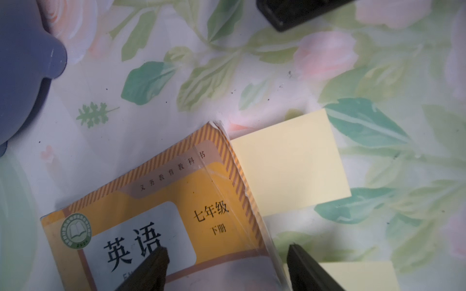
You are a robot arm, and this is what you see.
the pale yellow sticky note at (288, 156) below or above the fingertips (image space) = above
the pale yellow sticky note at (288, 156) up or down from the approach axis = up
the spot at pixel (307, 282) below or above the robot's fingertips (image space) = below
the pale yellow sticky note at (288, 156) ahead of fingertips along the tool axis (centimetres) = 3.4
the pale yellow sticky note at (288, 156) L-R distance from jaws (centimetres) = 4.0 to the right
